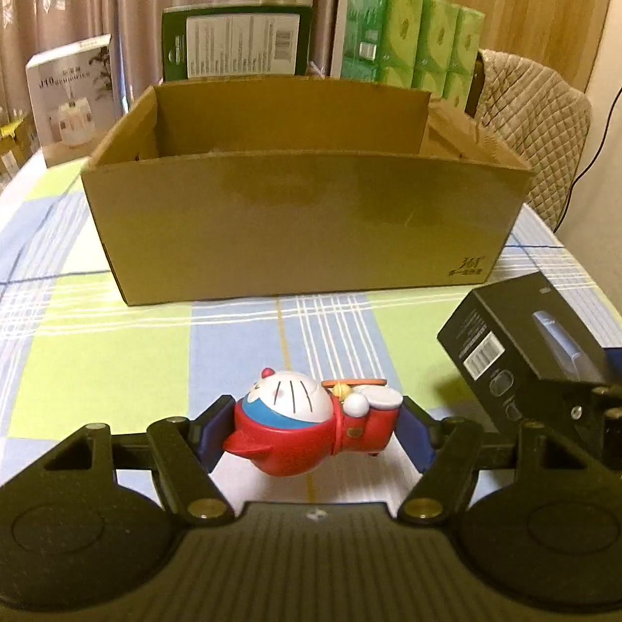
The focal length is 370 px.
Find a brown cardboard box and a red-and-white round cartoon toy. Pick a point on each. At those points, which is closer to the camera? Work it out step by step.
Brown cardboard box: at (272, 184), depth ≈ 22.0 cm
Red-and-white round cartoon toy: at (291, 422), depth ≈ 12.4 cm
Comparison: 12.4 < 22.0
Closer: red-and-white round cartoon toy
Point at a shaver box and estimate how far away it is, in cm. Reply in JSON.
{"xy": [516, 342], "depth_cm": 15.4}
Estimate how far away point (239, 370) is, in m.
0.25
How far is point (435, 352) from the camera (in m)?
0.28
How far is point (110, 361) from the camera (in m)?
0.24
